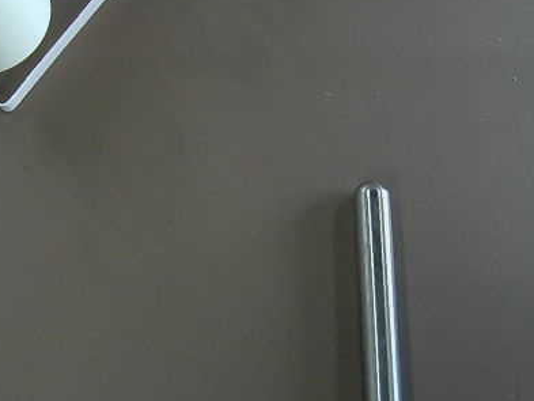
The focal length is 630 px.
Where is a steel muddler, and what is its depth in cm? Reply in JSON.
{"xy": [377, 330], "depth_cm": 40.2}
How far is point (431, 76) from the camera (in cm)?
45.9
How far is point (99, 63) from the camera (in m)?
0.442
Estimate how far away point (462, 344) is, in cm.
42.3
